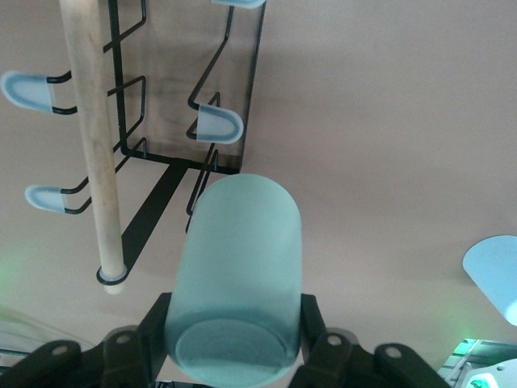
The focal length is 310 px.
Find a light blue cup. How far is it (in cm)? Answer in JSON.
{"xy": [232, 323], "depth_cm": 11.5}
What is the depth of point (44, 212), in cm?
40.9
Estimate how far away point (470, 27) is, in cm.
26.1
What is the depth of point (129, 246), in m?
0.23
